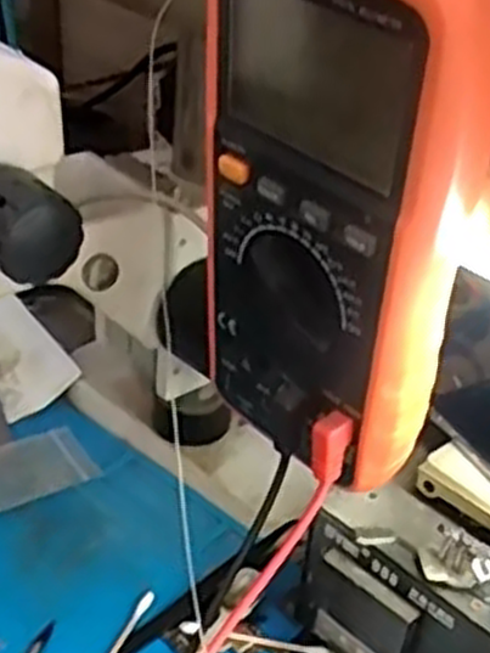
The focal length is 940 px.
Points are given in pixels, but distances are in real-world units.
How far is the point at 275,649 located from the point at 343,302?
0.686 feet

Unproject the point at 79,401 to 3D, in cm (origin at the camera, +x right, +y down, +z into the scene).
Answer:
(-9.8, 4.5, 56.5)

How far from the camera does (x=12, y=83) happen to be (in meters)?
0.303

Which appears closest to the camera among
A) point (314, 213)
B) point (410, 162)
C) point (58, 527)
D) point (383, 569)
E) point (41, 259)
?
point (410, 162)

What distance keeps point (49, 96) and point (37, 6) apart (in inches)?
26.18

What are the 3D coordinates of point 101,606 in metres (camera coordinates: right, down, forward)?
(-0.067, 0.132, 0.439)

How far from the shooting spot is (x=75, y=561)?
461 mm

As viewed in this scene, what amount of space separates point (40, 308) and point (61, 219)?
359mm

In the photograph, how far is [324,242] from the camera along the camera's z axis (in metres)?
0.283

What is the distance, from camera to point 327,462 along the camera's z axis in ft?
1.021

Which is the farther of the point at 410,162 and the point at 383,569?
the point at 383,569

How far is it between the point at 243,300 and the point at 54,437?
0.799 ft

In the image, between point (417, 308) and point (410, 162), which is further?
point (417, 308)

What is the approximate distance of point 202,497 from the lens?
19.44 inches

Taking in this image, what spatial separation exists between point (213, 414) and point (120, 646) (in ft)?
0.458

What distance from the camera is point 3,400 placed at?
559 millimetres

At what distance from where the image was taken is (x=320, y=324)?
30.2 centimetres

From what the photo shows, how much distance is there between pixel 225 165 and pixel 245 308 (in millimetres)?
54

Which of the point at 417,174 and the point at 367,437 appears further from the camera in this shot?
the point at 367,437

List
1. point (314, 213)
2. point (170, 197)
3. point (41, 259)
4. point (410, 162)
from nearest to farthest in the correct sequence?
point (410, 162) → point (314, 213) → point (41, 259) → point (170, 197)

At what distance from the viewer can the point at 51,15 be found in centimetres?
94.0

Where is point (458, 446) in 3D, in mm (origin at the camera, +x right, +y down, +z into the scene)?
(92, 52, 395)

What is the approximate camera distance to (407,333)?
0.935ft
